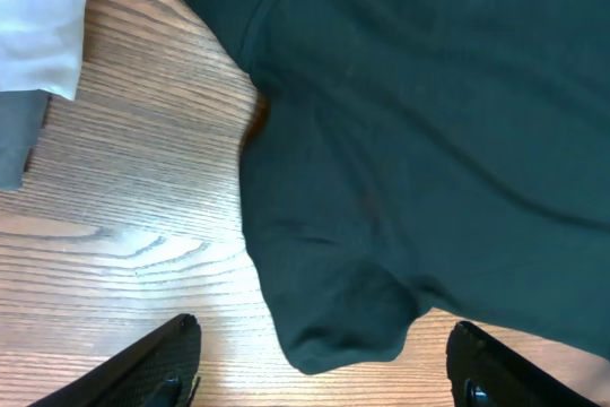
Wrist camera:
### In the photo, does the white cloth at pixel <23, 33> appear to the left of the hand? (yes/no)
yes

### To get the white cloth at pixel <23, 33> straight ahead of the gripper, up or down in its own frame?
Move the gripper up.

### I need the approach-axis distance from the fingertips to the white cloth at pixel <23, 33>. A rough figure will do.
Around 10 cm to go.

